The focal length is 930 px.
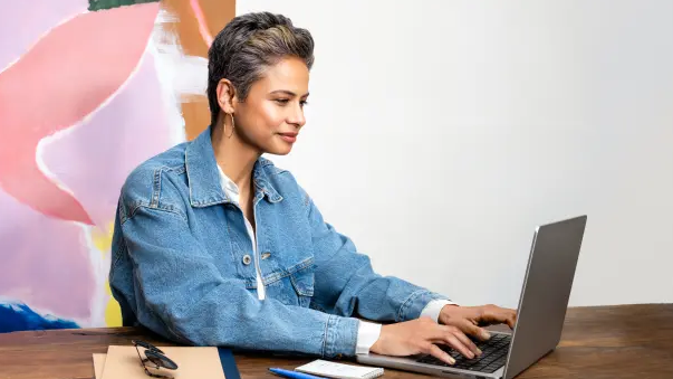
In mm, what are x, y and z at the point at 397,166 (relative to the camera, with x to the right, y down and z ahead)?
(231, -88, 3507)

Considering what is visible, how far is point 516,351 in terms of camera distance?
1593 mm

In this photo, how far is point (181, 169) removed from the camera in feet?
6.57

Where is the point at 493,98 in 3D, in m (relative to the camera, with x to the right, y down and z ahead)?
(0.61, -0.35, 3.61)

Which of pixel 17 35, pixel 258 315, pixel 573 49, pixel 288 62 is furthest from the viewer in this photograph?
pixel 573 49

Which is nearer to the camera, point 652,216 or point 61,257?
point 61,257

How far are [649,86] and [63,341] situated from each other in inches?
110

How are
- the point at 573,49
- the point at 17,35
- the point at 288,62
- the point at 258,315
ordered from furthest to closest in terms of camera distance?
the point at 573,49, the point at 17,35, the point at 288,62, the point at 258,315

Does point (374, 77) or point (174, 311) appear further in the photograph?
point (374, 77)

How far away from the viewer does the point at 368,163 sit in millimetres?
3462

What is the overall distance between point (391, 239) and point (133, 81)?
3.72ft

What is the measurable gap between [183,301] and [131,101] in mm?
1495

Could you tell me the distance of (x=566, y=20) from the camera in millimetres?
3689

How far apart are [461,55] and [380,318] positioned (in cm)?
169

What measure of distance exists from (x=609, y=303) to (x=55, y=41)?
94.8 inches

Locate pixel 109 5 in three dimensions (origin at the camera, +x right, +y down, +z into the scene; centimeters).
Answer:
(-74, -60, 305)

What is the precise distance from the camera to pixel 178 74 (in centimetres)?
314

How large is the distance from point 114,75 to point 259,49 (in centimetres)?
116

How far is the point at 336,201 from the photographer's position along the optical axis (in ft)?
11.2

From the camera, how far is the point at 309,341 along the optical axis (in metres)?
1.71

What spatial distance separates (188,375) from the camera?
1.54m

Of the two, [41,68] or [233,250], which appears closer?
[233,250]

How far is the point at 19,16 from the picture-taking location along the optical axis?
2978mm
